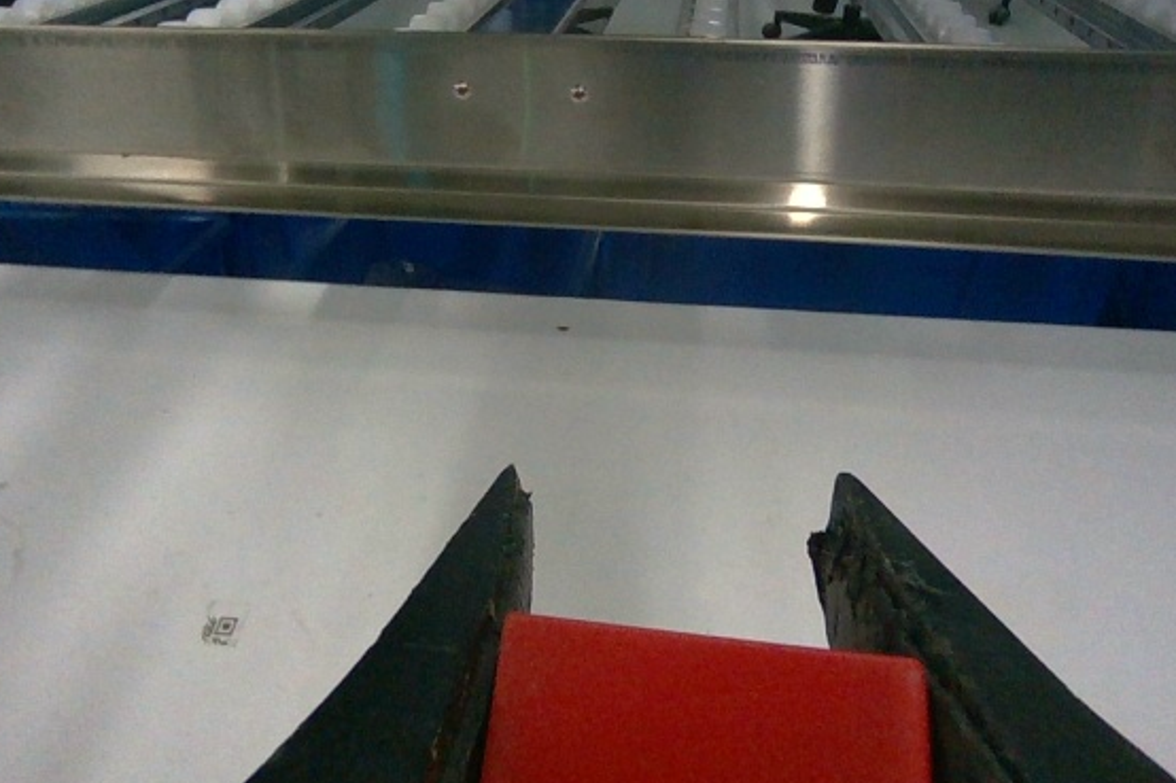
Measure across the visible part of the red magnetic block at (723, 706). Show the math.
Physical size ~ 3.9 cm
Opposite edges: (493, 706), (926, 706)
Size in pixels = 926 - 493 = 433 px
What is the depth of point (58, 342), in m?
0.507
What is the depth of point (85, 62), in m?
0.426
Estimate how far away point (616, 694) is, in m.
0.065
